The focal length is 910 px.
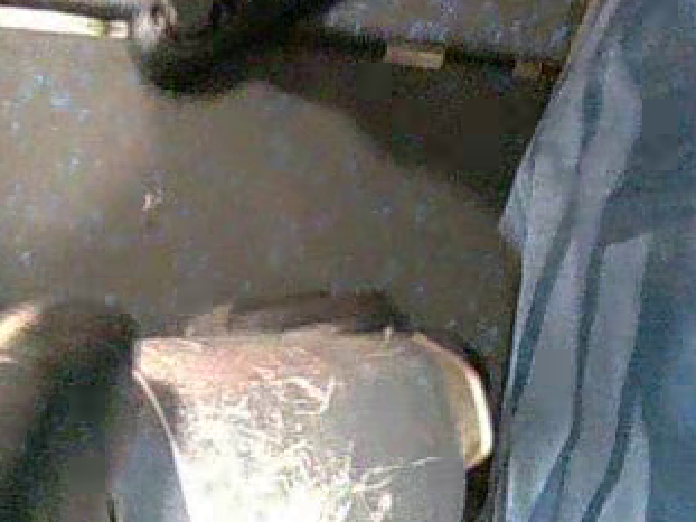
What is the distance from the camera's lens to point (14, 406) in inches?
2.83

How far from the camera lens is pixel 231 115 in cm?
65.3

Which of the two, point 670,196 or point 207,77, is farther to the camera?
point 207,77

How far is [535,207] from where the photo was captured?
0.391 m

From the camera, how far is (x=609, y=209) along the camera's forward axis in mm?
307

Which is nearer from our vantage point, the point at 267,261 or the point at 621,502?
the point at 621,502

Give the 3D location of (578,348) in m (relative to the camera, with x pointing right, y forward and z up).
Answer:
(0.083, 0.327, -0.032)

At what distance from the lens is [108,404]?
8.5 cm

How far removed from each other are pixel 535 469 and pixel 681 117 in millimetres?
159

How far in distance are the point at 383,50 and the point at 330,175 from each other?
0.097 metres

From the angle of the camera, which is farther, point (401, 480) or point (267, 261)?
point (267, 261)

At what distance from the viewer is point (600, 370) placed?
0.305 metres

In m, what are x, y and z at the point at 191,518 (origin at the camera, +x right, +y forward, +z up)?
(-0.021, 0.121, -0.034)

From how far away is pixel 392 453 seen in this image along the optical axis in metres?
0.180

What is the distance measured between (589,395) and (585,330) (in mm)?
23

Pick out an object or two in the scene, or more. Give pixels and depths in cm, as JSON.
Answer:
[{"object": "dark mat", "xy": [220, 166], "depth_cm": 65.1}]

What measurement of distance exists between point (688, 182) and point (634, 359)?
57mm

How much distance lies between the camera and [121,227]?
655 mm
